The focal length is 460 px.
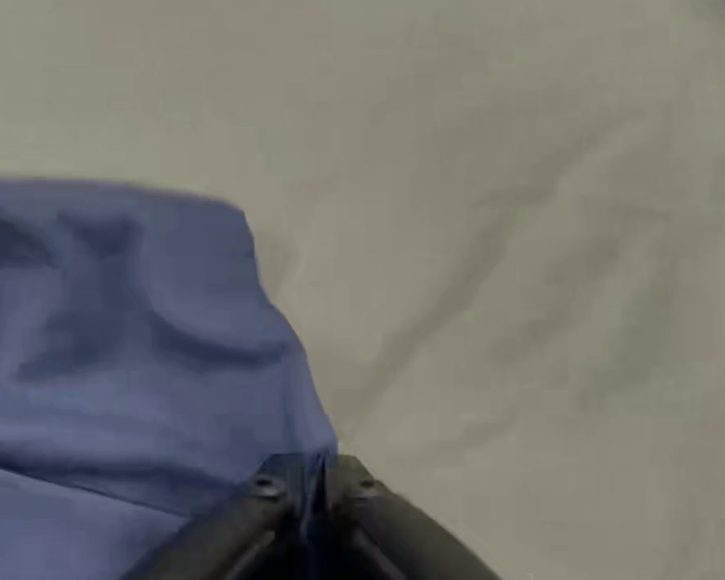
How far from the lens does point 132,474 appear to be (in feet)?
0.433

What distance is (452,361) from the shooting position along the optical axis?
7.05 inches

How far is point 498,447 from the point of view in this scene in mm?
161

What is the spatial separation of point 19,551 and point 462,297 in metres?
0.201

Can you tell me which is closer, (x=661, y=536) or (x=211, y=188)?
(x=661, y=536)

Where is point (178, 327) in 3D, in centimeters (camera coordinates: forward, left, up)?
(14.7, 6.1, -1.3)

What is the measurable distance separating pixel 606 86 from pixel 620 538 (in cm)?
32.3

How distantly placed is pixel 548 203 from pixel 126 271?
20.5 cm

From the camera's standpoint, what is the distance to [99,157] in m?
0.232

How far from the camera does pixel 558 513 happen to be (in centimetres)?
14.7

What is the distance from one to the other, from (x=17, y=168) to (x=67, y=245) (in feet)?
0.450

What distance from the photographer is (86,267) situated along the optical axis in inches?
5.97

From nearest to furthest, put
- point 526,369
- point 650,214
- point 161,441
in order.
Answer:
1. point 161,441
2. point 526,369
3. point 650,214

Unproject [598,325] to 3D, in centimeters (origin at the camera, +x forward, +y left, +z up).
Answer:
(19.2, -10.6, -1.7)

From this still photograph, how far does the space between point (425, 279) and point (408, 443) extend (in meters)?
0.072

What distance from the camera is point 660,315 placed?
198 millimetres

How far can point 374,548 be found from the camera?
71mm

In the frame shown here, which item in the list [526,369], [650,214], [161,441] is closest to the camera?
[161,441]

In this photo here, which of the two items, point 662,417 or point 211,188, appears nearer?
point 662,417

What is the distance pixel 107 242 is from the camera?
0.155 metres

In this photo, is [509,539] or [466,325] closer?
[509,539]

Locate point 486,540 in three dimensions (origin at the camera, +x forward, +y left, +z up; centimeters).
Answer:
(14.1, -4.4, -8.5)

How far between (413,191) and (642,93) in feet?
0.839
